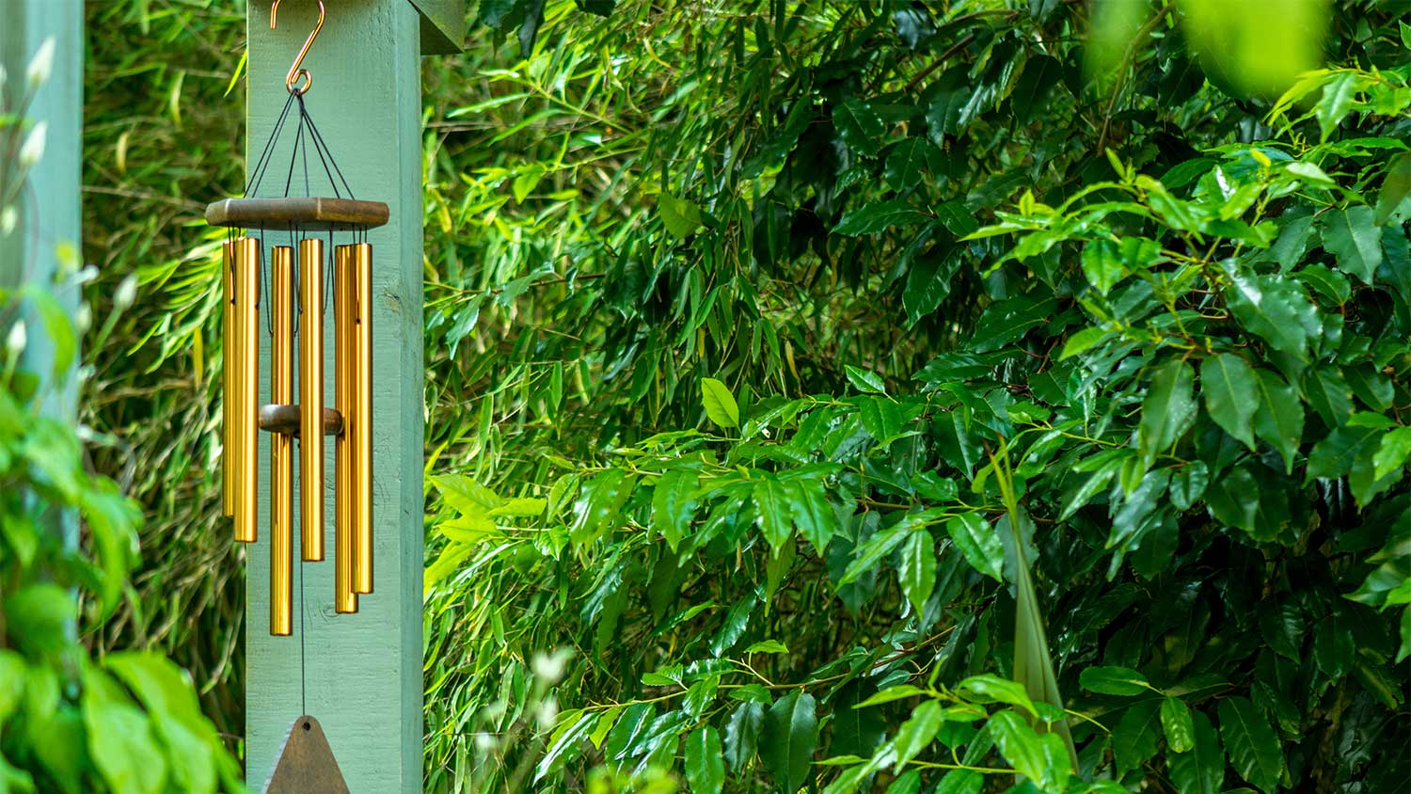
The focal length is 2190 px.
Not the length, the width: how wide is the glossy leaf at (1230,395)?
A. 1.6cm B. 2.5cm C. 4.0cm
C
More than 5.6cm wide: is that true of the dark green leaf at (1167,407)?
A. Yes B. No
B
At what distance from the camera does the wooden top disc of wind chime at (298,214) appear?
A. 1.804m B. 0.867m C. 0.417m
A
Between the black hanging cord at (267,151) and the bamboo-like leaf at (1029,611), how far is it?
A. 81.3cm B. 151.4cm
A
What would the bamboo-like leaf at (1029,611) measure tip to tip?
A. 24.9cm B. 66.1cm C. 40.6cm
A
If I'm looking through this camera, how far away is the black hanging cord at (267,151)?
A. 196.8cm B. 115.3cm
A
